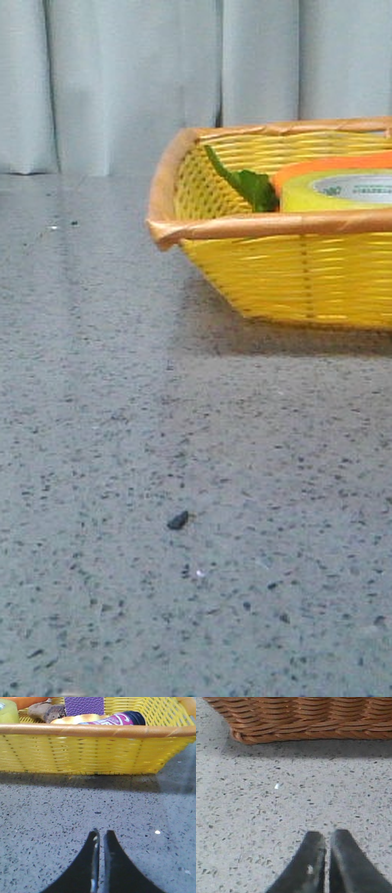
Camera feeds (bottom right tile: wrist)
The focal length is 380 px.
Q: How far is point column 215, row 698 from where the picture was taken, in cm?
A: It's roughly 22.7 centimetres from the lens.
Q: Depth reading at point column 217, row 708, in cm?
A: Point column 217, row 708 sits about 23.8 centimetres away.
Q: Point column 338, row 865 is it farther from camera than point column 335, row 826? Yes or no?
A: no
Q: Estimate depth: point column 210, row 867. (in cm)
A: I'd estimate 17.7 centimetres.
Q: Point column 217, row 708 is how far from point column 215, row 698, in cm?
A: It's about 1.2 centimetres.
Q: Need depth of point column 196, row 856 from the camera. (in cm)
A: Its depth is about 18.3 centimetres.
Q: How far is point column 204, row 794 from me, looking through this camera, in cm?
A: Roughly 21.9 centimetres from the viewpoint.
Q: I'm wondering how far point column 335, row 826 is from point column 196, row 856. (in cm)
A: Around 6.8 centimetres, point to point.
